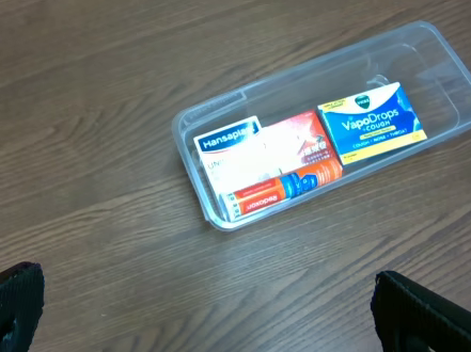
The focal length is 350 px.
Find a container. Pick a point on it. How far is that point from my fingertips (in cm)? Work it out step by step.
Where the fingertips would meet: at (202, 283), depth ≈ 9.5 cm
Container: at (408, 57), depth ≈ 42.7 cm
Ahead = object depth - fingertip depth = 42.7 - 9.5 = 33.2 cm
Right of the fingertips ≈ 25.2 cm
Down from the fingertips ≈ -16.3 cm
Straight-line distance = sqrt(ahead^2 + right^2 + down^2) = sqrt(33.2^2 + 25.2^2 + (-16.3)^2) = 44.8 cm
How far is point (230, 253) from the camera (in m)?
0.42
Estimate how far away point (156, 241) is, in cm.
42.0
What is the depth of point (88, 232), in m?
0.42
